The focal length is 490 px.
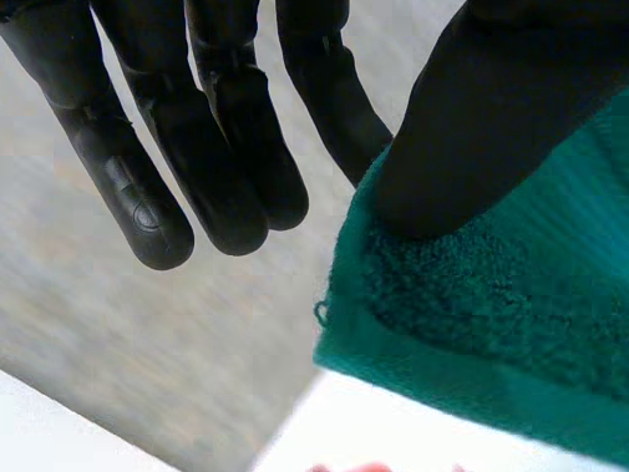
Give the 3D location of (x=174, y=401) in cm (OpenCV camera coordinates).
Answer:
(-19.9, 23.7, 67.8)

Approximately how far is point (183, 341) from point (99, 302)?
0.413ft

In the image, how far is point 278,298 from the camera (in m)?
0.701

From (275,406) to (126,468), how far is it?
221 mm

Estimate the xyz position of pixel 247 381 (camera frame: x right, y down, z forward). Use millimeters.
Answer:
(-98, 213, 702)

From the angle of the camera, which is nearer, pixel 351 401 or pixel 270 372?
pixel 351 401

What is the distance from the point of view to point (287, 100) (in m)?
0.676

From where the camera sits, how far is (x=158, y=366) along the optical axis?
66.7cm

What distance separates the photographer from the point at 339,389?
661mm

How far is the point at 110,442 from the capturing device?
632 mm

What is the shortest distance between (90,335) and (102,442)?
0.143 metres

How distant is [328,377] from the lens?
713 millimetres

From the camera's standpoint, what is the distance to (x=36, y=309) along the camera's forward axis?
620mm

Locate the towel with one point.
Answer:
(517, 318)

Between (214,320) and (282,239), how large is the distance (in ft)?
0.488

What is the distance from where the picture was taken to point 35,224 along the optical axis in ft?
2.001
